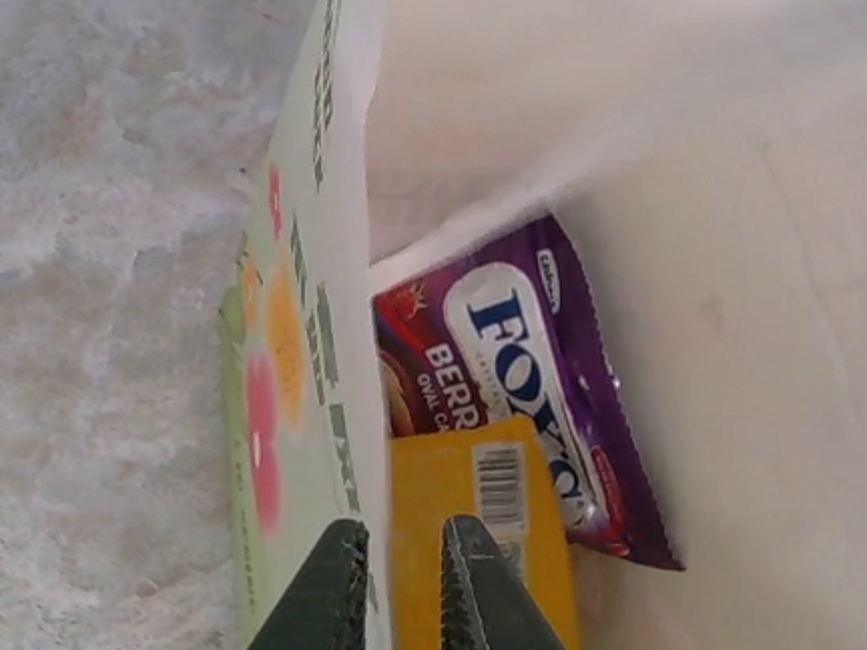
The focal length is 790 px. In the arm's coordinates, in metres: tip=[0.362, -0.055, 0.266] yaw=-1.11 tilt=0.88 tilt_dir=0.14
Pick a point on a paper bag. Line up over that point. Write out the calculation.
Paper bag: at (813, 269)
Going straight down, the gripper lands at: (184, 567)
Gap right in the picture ~ 0.118 m
Gap up in the picture ~ 0.065 m
Picture right, in the arm's axes = (cos(yaw), sin(yaw)) = (cos(-1.11), sin(-1.11)) = (0.445, -0.896)
Picture up, in the arm's axes = (-sin(yaw), cos(yaw)) = (0.896, 0.445)
Move = gap right * picture right + gap up * picture up = 0.118 * (0.445, -0.896) + 0.065 * (0.896, 0.445) = (0.111, -0.077) m
Target = tip + move = (0.362, -0.055) + (0.111, -0.077) = (0.473, -0.132) m
Length of the move = sqrt(0.111**2 + (-0.077)**2) = 0.135 m
Already lined up (within 0.02 m)? 0.135 >= 0.02, so no
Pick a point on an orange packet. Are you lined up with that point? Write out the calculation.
Orange packet: at (488, 474)
Going straight down, the gripper lands at: (184, 567)
Gap right in the picture ~ 0.080 m
Gap up in the picture ~ 0.027 m
Picture right, in the arm's axes = (cos(yaw), sin(yaw)) = (cos(-1.11), sin(-1.11)) = (0.445, -0.896)
Picture up, in the arm's axes = (-sin(yaw), cos(yaw)) = (0.896, 0.445)
Move = gap right * picture right + gap up * picture up = 0.080 * (0.445, -0.896) + 0.027 * (0.896, 0.445) = (0.060, -0.060) m
Target = tip + move = (0.362, -0.055) + (0.060, -0.060) = (0.422, -0.115) m
Length of the move = sqrt(0.060**2 + (-0.060)**2) = 0.085 m
Lined up (within 0.02 m)? 0.085 >= 0.02, so no
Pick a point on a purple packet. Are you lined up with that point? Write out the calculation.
Purple packet: at (488, 340)
Going straight down, the gripper lands at: (184, 567)
Gap right in the picture ~ 0.089 m
Gap up in the picture ~ 0.075 m
Picture right, in the arm's axes = (cos(yaw), sin(yaw)) = (cos(-1.11), sin(-1.11)) = (0.445, -0.896)
Picture up, in the arm's axes = (-sin(yaw), cos(yaw)) = (0.896, 0.445)
Move = gap right * picture right + gap up * picture up = 0.089 * (0.445, -0.896) + 0.075 * (0.896, 0.445) = (0.107, -0.046) m
Target = tip + move = (0.362, -0.055) + (0.107, -0.046) = (0.469, -0.101) m
Length of the move = sqrt(0.107**2 + (-0.046)**2) = 0.116 m
Lined up (within 0.02 m)? 0.116 >= 0.02, so no
